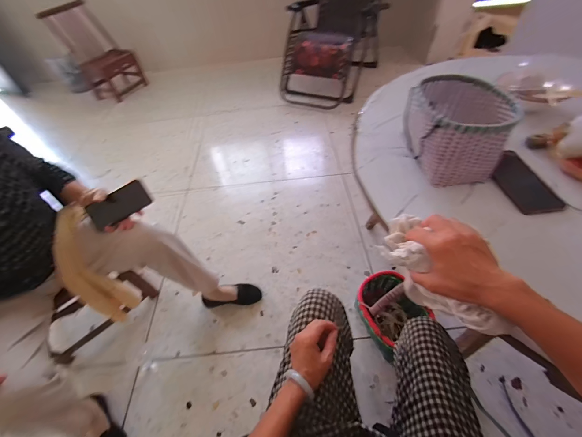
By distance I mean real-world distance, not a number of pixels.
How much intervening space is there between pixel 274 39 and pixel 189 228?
2.15 m

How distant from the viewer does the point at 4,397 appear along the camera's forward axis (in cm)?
47.5

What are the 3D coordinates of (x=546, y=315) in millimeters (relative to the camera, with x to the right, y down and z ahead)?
(281, 106, 282)

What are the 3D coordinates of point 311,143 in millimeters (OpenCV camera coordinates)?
(136, -496, 1709)

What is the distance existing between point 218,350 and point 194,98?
2323mm

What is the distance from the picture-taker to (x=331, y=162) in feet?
5.12

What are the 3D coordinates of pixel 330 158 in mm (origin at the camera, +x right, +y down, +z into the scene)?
(248, -374, 1599)

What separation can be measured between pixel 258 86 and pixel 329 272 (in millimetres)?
2080

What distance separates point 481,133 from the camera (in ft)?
1.39

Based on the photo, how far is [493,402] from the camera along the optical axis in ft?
2.54

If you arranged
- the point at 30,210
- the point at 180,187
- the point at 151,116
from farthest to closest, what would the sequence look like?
the point at 151,116
the point at 180,187
the point at 30,210

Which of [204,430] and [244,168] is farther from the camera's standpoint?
[244,168]

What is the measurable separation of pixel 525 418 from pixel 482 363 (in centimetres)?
15.6

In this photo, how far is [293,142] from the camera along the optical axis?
69.08 inches

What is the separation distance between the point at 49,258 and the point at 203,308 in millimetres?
505

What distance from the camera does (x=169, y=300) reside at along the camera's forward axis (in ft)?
3.41

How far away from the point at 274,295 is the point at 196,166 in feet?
3.27

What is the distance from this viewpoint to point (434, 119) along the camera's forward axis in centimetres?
45.4

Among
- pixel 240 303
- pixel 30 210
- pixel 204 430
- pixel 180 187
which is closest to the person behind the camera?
pixel 30 210

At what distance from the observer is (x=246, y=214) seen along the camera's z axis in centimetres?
130.3

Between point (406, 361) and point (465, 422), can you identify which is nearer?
point (465, 422)

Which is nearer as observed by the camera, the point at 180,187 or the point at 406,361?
the point at 406,361

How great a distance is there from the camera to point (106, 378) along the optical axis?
857 mm
